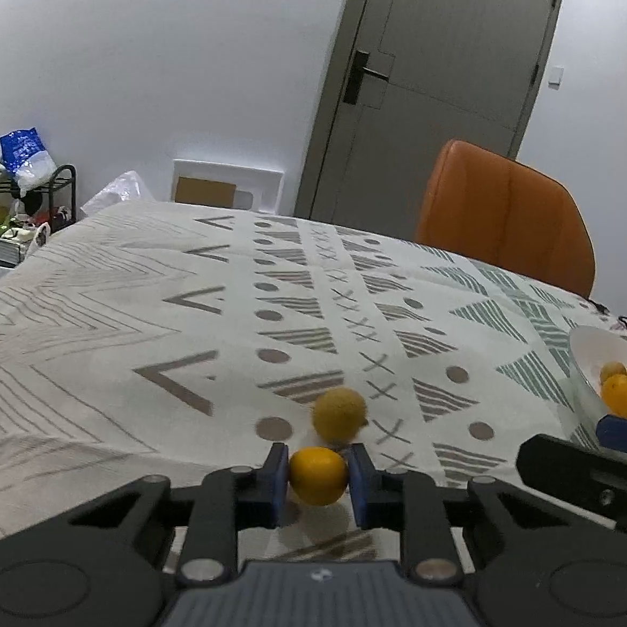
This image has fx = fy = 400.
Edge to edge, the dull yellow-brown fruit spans 2.8 cm.
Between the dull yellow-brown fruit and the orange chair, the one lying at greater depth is the orange chair.
